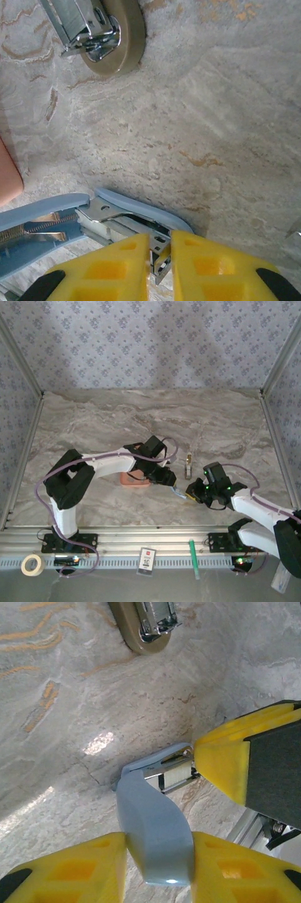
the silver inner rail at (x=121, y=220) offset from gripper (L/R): left by 17 millimeters
